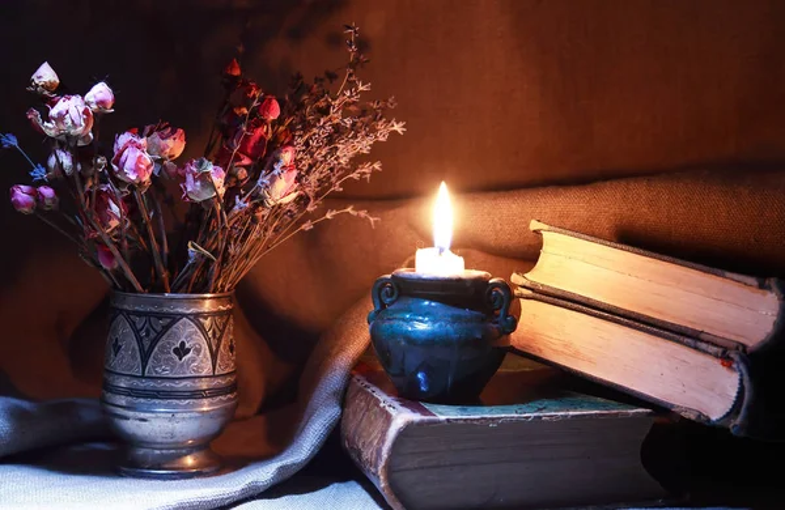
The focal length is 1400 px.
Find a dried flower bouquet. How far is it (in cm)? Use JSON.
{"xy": [216, 187], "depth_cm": 77.4}
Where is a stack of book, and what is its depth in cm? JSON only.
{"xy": [656, 328], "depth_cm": 77.2}
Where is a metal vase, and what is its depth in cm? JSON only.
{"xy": [169, 381], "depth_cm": 79.9}
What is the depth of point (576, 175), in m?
0.96
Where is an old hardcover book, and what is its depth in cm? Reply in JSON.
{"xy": [637, 358], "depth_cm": 77.7}
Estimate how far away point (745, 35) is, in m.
0.93
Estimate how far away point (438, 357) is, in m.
0.76
